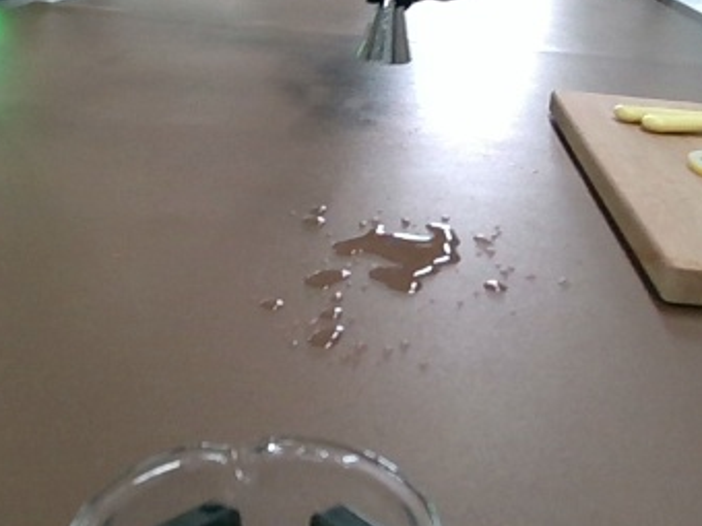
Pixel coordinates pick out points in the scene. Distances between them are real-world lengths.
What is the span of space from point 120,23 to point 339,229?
614 millimetres

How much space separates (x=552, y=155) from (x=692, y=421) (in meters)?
0.285

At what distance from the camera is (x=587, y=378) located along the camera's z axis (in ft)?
0.925

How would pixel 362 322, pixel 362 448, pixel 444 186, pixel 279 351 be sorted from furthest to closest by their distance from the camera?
1. pixel 444 186
2. pixel 362 322
3. pixel 279 351
4. pixel 362 448

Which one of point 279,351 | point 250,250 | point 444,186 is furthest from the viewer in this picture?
point 444,186

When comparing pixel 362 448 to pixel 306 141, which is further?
pixel 306 141

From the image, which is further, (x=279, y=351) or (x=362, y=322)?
(x=362, y=322)

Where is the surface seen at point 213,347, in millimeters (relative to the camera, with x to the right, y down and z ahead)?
(-49, 30, 285)

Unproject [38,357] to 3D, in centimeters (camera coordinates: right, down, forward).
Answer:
(-10.7, 3.2, 27.2)

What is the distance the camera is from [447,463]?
23.7 centimetres

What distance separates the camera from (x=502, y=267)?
0.362m

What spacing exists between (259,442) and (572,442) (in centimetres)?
9.6

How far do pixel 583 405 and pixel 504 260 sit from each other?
11.2 cm

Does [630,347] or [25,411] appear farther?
[630,347]

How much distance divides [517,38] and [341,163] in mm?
562

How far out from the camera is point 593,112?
1.847 ft

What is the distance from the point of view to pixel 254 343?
0.290 meters

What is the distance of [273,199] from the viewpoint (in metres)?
0.420

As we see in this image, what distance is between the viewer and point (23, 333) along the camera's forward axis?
285mm

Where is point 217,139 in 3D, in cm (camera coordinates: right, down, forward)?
(-8.6, -8.0, 50.9)

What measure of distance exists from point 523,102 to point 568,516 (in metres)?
0.487

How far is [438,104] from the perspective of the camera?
0.631 m

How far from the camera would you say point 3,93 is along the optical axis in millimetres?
577
